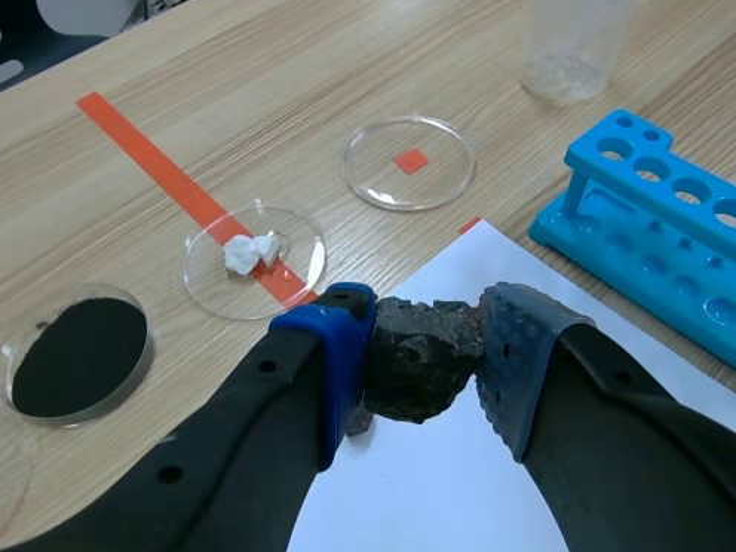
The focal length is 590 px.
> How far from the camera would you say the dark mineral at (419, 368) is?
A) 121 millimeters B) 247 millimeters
A)
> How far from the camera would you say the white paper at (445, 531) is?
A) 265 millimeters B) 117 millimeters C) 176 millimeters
A)
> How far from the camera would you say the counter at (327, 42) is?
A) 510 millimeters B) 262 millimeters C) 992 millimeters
A)
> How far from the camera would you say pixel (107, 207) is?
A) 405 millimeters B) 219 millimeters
A)
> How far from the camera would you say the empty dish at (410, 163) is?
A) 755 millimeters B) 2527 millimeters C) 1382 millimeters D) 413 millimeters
D)
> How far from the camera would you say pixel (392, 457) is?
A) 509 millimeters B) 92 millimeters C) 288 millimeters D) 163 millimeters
C)
